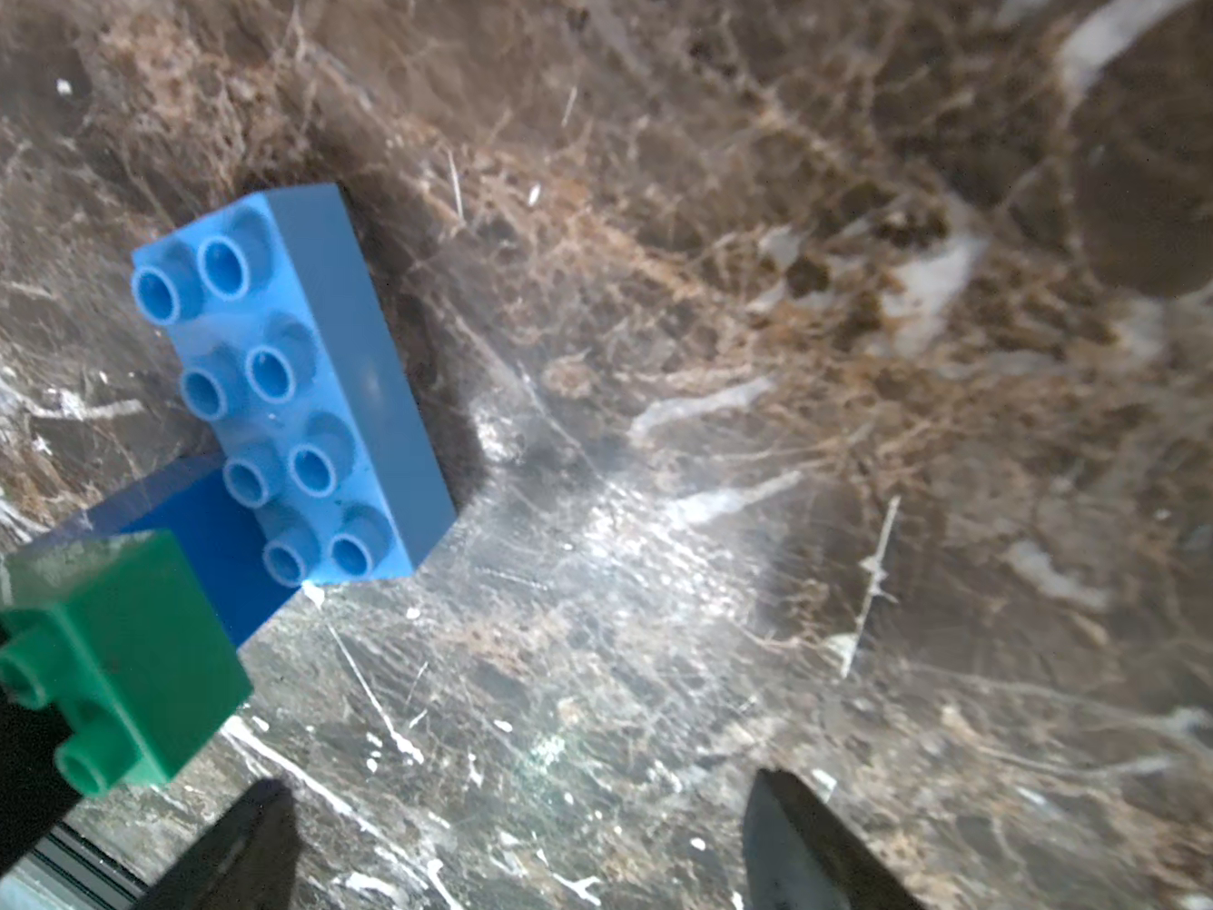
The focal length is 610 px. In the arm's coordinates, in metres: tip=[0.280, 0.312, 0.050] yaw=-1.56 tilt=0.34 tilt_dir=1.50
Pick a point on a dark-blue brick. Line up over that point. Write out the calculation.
Dark-blue brick: pixel (197, 531)
Where the gripper would land: (591, 639)
Offset right in the picture ≈ -0.071 m
Offset up in the picture ≈ 0.026 m
Picture right, in the arm's axes = (cos(yaw), sin(yaw)) = (cos(-1.56), sin(-1.56)) = (0.011, -1.000)
Picture up, in the arm's axes = (-sin(yaw), cos(yaw)) = (1.000, 0.011)
Move = offset right × picture right + offset up × picture up = -0.071 × (0.011, -1.000) + 0.026 × (1.000, 0.011) = (0.025, 0.071) m
New position = tip + move = (0.280, 0.312) + (0.025, 0.071) = (0.305, 0.383) m
Distance to move = √(0.025² + 0.071²) = 0.075 m
Lined up before moving (within 0.02 m)? 0.075 ≥ 0.02, so no
